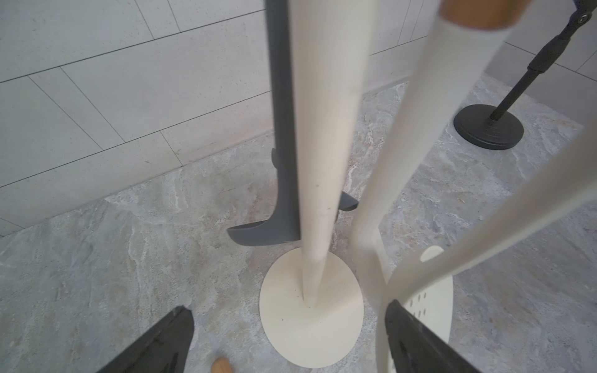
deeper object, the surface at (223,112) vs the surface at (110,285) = surface at (223,112)
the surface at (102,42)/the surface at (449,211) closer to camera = surface at (102,42)
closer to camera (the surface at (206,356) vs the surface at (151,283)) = surface at (206,356)
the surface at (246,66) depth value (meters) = 0.368
